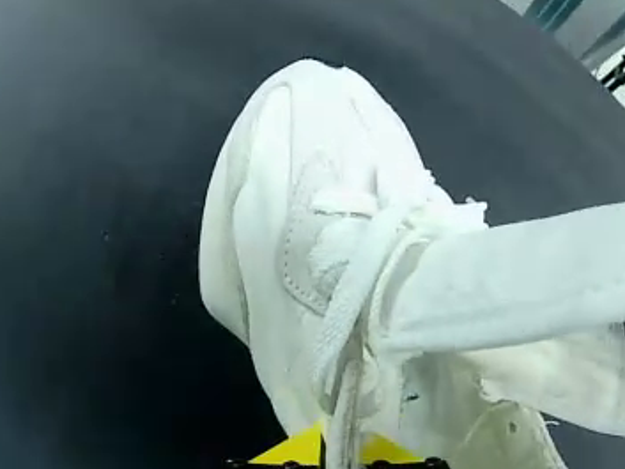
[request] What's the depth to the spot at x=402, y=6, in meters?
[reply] 0.329 meters
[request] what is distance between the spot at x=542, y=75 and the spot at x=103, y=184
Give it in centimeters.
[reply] 42.6 centimeters
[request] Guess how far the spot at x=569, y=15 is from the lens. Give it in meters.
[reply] 0.491 meters
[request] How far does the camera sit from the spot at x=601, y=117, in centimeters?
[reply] 32.1 centimeters
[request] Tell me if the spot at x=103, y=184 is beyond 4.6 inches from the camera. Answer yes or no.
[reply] yes
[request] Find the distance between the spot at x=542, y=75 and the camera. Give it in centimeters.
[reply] 32.5 centimeters
